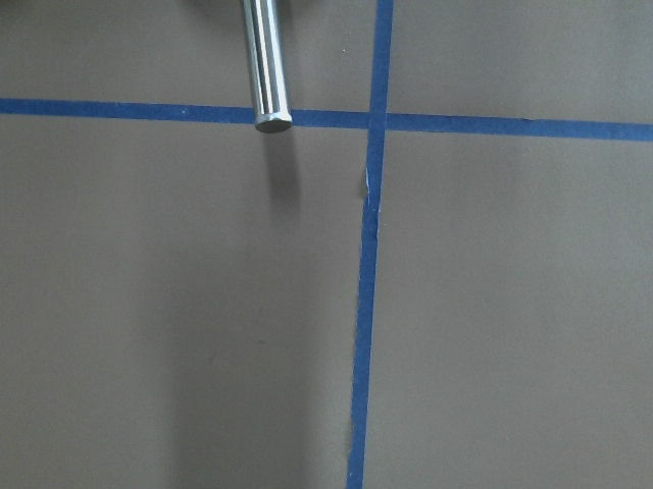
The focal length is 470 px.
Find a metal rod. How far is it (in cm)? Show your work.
Position in the image: (266, 75)
Opposite edges: (250, 67), (281, 63)
Apparent size = sqrt((281 - 250)^2 + (67 - 63)^2) = 31 px
Real size: about 1.6 cm
Depth = focal length * real size / apparent size = 470 * 1.6 / 31 = 24.3 cm
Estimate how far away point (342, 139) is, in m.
0.286
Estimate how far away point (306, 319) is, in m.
0.290
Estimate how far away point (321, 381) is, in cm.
29.0
